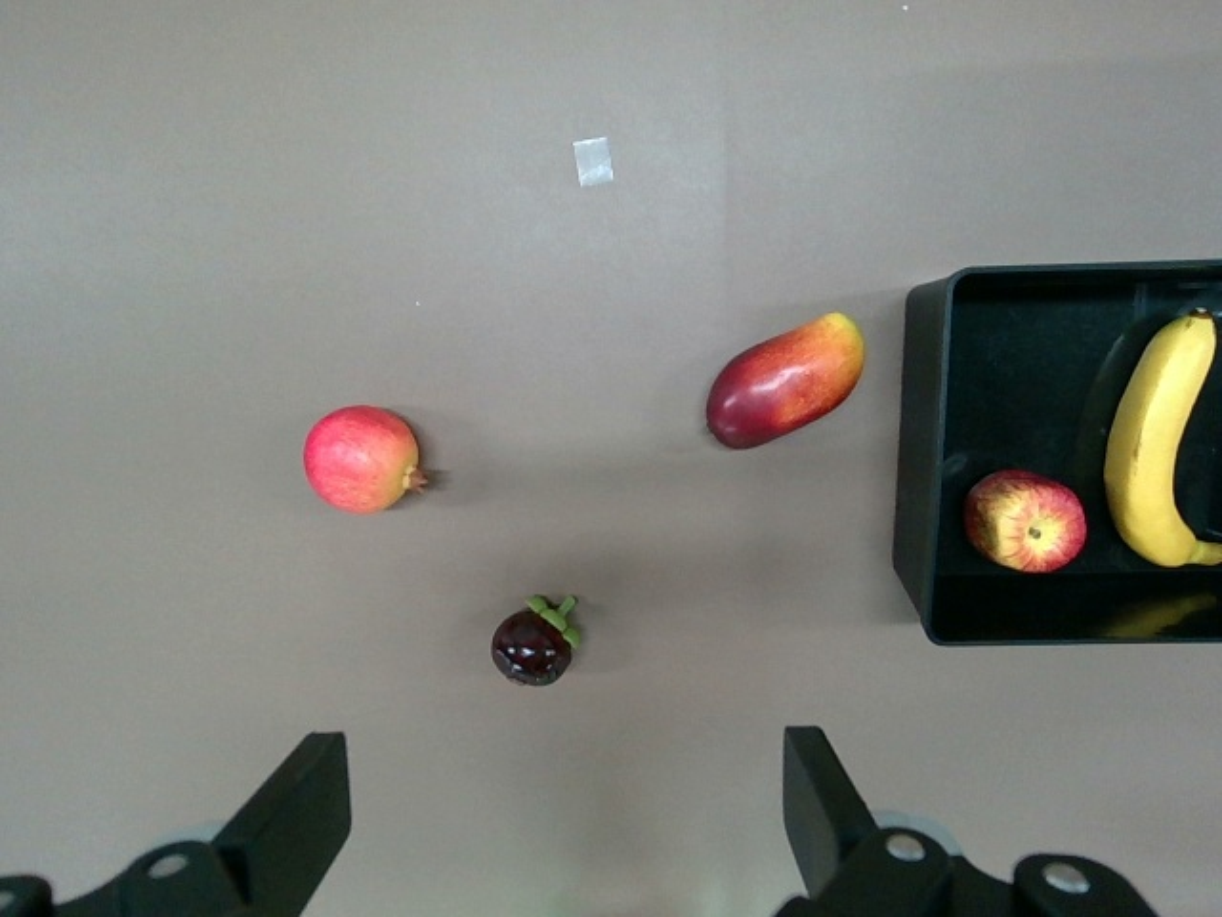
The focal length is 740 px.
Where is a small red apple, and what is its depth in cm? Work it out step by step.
Location: (1024, 520)
Endpoints: (1025, 470), (1025, 570)
Apparent size = 570 - 470 = 100 px
Physical size ≈ 6.9 cm
Distance from the camera = focal length * physical size / apparent size = 740 * 6.9 / 100 = 51.1 cm
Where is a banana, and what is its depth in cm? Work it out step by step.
Location: (1173, 367)
Endpoints: (1157, 330), (1164, 567)
Apparent size = sqrt((1164 - 1157)^2 + (567 - 330)^2) = 237 px
Physical size ≈ 17.2 cm
Distance from the camera = focal length * physical size / apparent size = 740 * 17.2 / 237 = 53.7 cm
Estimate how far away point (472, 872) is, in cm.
66.1
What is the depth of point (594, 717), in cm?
61.7
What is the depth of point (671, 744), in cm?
62.0
